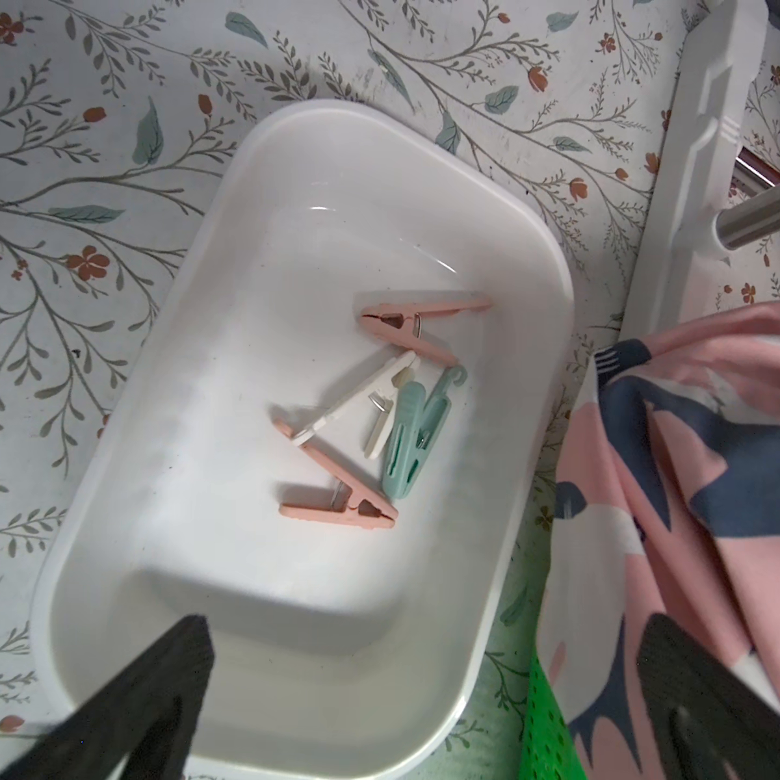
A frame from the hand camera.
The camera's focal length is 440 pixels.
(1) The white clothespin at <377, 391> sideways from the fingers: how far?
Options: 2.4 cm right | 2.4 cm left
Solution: 2.4 cm left
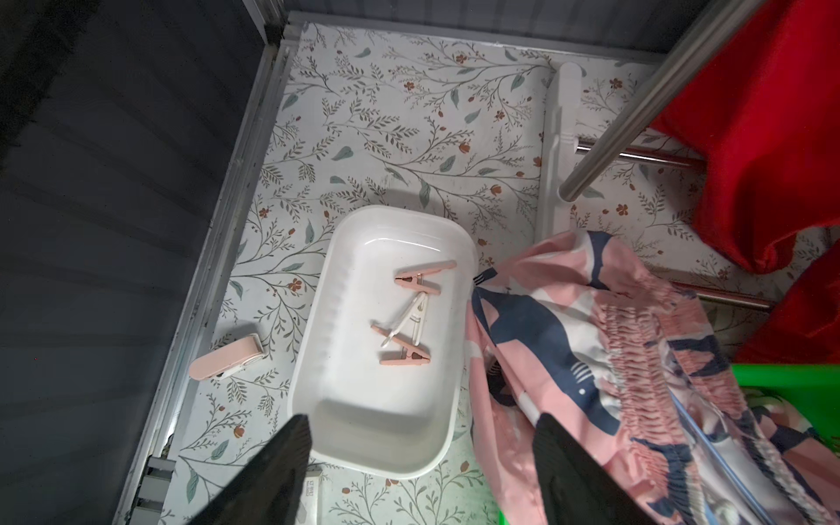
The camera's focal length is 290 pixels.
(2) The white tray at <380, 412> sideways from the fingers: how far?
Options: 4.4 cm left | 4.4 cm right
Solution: 4.4 cm left
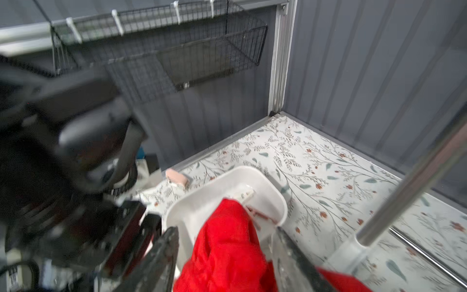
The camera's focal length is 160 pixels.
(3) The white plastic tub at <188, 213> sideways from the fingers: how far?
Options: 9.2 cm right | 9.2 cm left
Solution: 9.2 cm left
